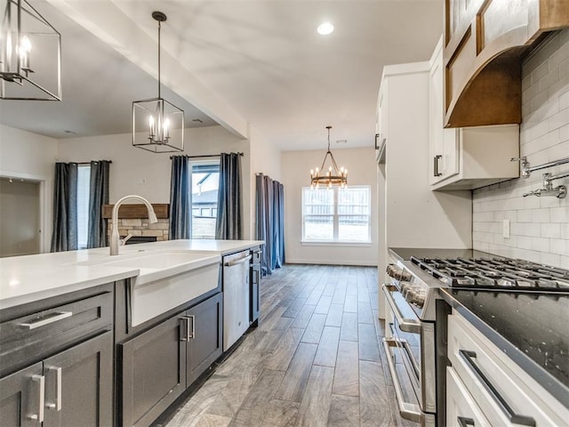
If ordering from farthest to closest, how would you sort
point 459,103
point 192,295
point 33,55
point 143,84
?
point 143,84, point 33,55, point 192,295, point 459,103

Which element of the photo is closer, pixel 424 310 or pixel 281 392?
pixel 424 310

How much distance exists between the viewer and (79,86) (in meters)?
3.64

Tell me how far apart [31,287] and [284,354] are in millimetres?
1975

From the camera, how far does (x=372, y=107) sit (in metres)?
4.46

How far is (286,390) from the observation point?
1.96m

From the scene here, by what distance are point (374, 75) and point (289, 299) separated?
3159 millimetres

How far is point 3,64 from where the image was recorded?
1.33m

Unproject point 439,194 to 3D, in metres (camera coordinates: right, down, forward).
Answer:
(1.30, -0.16, 2.38)

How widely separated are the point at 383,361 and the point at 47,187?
6944 millimetres

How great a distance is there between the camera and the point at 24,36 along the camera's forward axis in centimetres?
143

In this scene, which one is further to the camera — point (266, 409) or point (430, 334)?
point (266, 409)

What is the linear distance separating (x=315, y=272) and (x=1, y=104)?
592 cm

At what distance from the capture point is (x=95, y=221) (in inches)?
223

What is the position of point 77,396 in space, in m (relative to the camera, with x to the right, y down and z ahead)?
(-0.81, 0.71, 1.11)

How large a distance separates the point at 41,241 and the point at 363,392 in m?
6.87

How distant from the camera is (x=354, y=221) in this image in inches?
283

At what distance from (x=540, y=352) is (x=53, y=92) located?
203 inches

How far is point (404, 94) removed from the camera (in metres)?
2.42

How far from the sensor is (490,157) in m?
1.71

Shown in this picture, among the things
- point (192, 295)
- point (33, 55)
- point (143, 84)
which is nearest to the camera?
point (192, 295)

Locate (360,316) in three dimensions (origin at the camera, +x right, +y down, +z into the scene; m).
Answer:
(0.91, 1.22, 3.39)

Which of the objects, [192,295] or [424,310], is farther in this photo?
[192,295]
